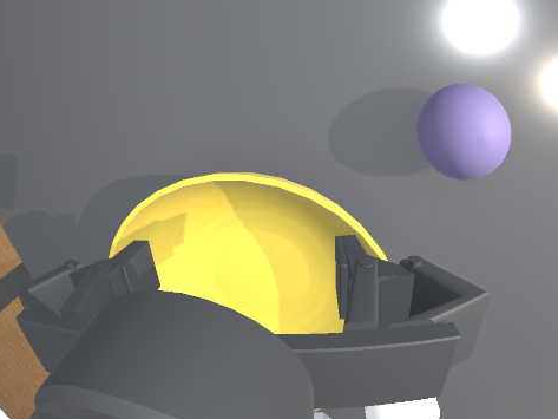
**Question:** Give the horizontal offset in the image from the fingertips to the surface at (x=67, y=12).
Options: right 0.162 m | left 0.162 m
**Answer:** left 0.162 m

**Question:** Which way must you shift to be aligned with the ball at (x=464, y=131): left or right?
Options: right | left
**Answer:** right

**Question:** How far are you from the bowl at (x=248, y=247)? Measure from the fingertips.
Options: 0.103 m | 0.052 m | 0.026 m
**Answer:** 0.103 m

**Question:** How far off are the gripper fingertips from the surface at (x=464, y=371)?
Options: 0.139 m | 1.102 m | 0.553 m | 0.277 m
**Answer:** 0.277 m

